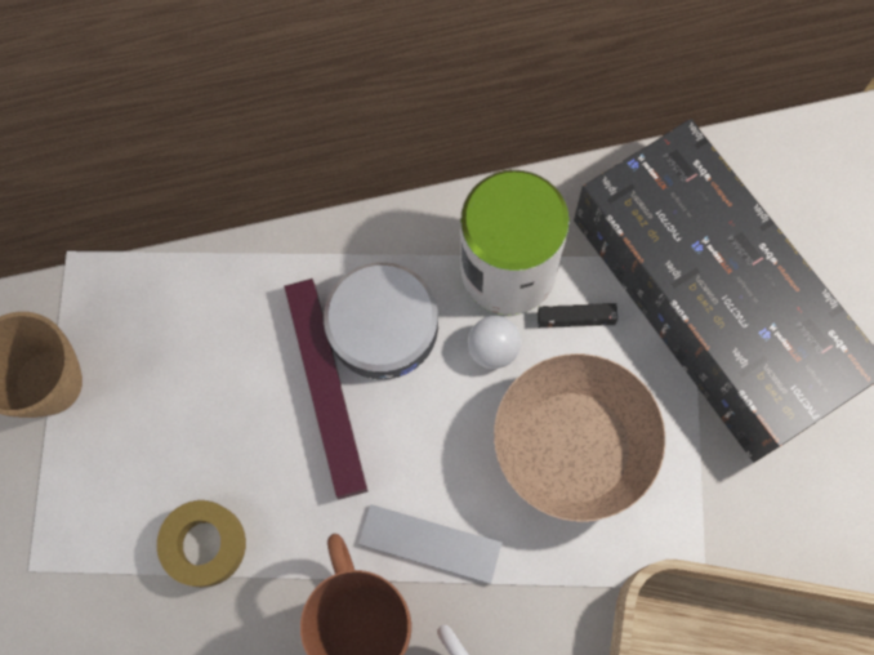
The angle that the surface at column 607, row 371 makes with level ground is 72 deg.
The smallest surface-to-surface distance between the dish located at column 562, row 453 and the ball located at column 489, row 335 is 2.3 centimetres.
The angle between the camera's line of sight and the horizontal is 73 deg.
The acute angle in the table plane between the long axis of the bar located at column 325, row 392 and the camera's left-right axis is 75 deg.
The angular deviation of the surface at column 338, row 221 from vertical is 90 deg.
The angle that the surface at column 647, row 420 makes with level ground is 69 deg.
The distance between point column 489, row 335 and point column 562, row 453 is 10.3 centimetres.
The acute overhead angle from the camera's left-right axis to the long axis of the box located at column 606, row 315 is 2 deg.
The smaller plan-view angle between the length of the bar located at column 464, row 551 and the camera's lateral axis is 16 deg.
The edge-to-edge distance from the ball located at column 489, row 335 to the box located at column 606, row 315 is 1.8 centimetres.
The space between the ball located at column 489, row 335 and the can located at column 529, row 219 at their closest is 0.8 centimetres.
